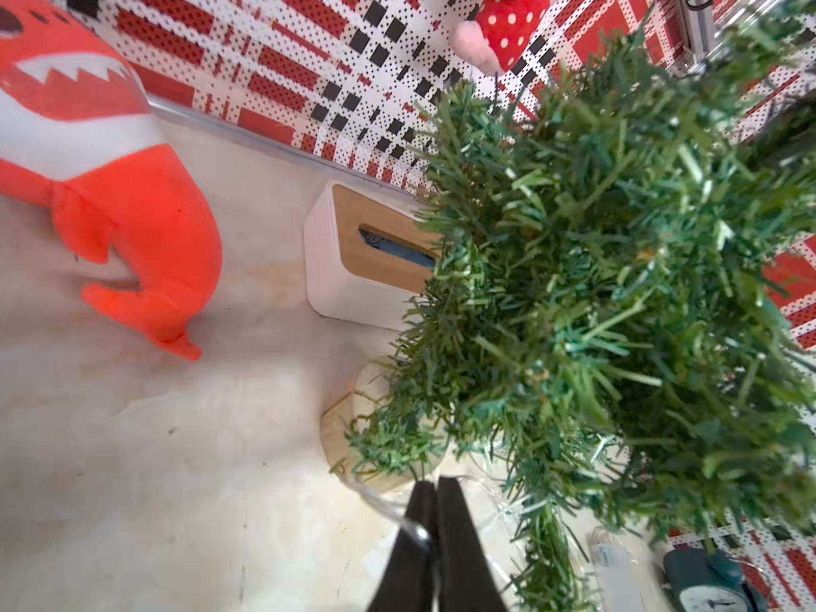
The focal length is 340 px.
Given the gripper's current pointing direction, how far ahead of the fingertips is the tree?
3.9 centimeters
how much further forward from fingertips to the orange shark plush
13.6 centimeters
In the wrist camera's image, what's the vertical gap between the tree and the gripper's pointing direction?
Up 6.9 centimeters
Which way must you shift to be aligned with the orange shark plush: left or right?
Left
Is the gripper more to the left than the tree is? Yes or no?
Yes
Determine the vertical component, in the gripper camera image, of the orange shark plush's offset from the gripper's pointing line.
Up 8.1 centimeters
